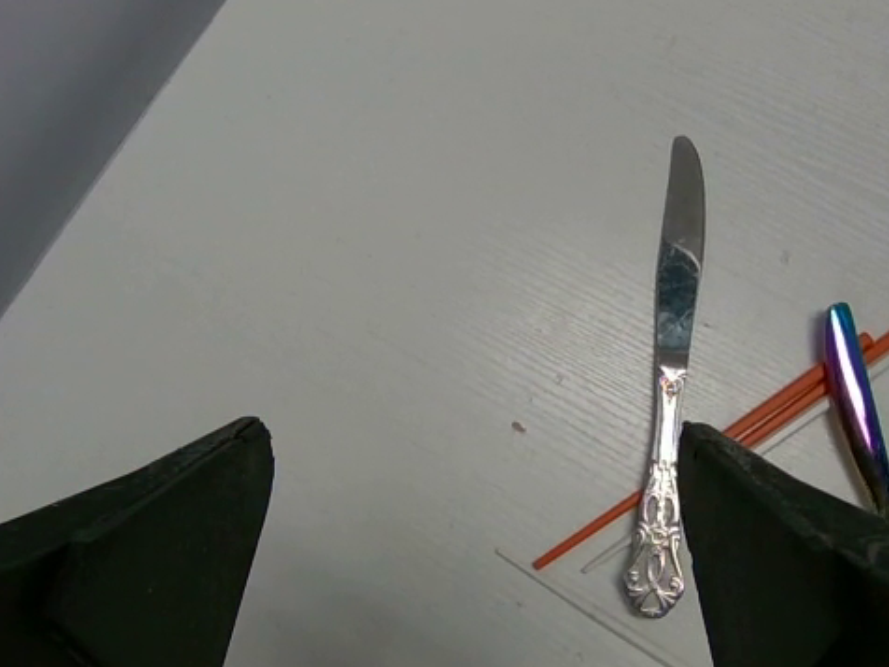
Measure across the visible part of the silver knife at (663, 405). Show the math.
True span ≈ 22.9 cm
Edges: (652, 617), (678, 138)
Apparent span = √((678 - 652)² + (617 - 138)²) = 480 px
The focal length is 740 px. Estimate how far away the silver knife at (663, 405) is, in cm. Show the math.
Depth = focal length × true span / apparent span = 740 × 22.9 / 480 = 35.3 cm
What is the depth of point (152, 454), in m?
0.350
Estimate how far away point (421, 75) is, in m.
0.380
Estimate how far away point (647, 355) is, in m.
0.347
